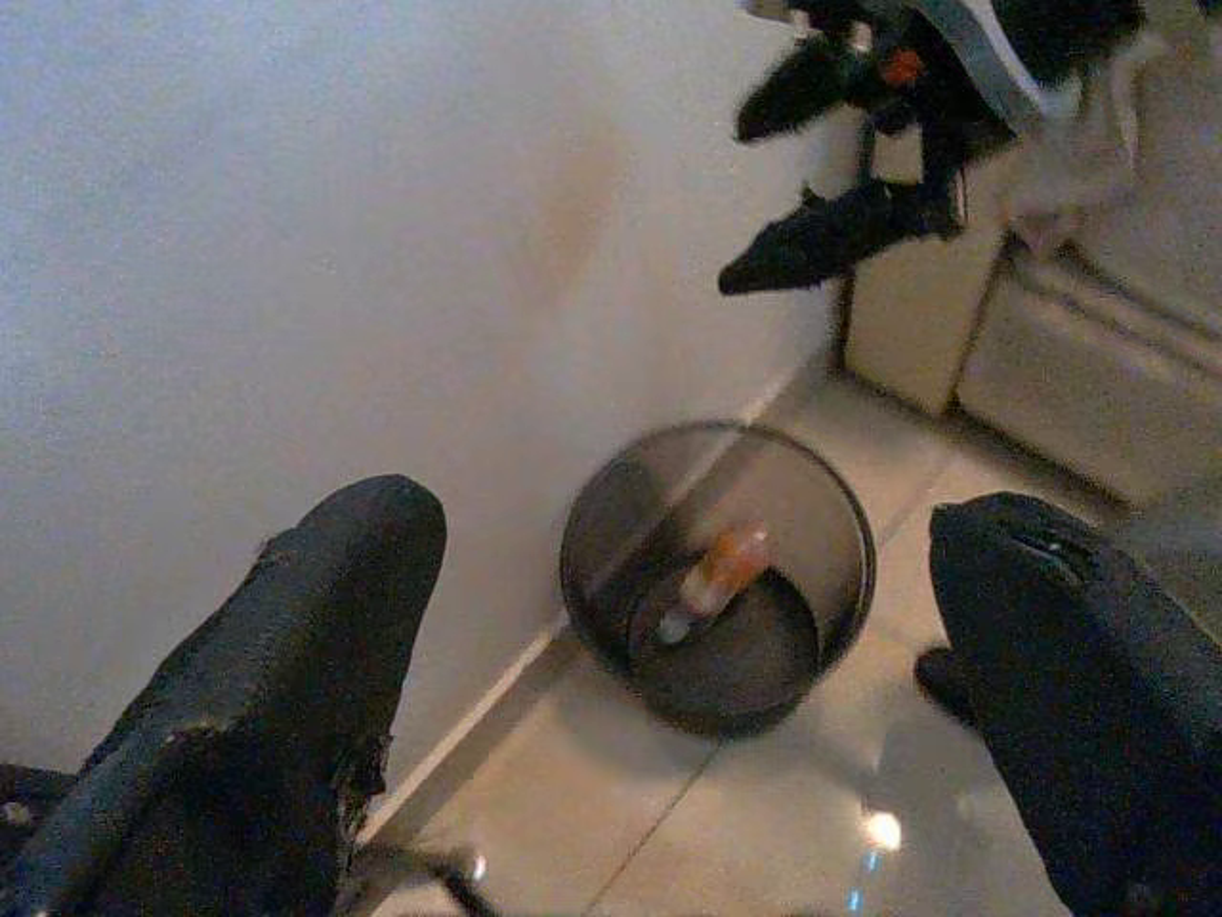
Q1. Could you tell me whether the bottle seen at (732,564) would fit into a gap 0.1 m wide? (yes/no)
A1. yes

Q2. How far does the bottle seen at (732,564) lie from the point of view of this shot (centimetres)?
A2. 81.5

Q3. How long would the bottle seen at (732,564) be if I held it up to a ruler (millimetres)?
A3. 163

